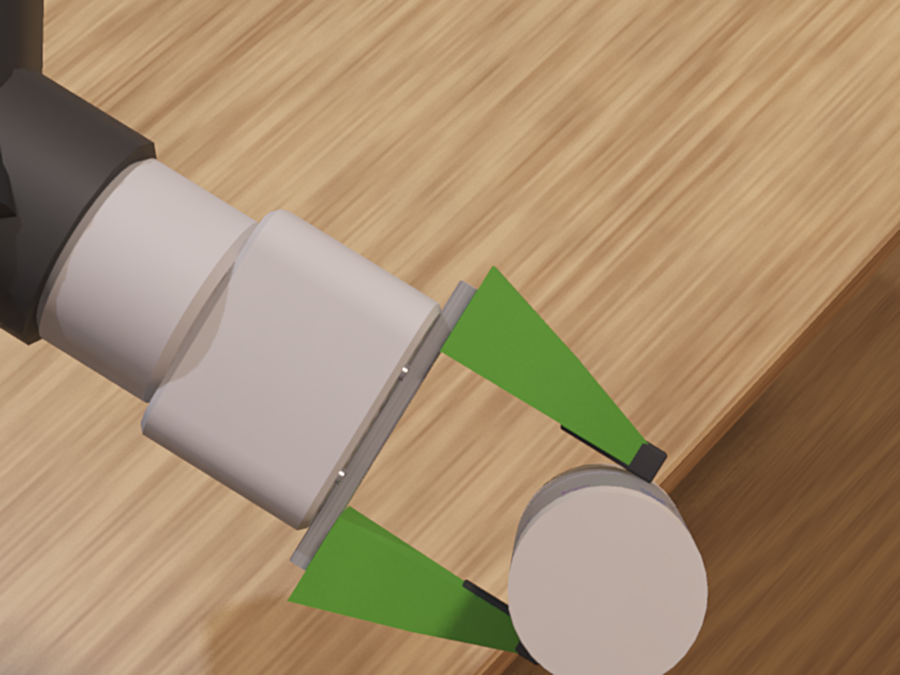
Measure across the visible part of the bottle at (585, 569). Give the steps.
Actual size ≈ 4.9 cm
Opposite edges: (510, 569), (703, 569)
Apparent size = 703 − 510 = 193 px
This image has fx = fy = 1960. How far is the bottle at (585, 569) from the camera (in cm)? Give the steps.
Depth = focal length × actual size ÷ apparent size = 1960 × 4.9 ÷ 193 = 49.8 cm
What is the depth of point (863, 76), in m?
0.953
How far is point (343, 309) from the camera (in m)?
0.542
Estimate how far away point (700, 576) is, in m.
0.503
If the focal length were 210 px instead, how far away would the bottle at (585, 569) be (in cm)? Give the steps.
Depth = focal length × actual size ÷ apparent size = 210 × 4.9 ÷ 193 = 5.3 cm
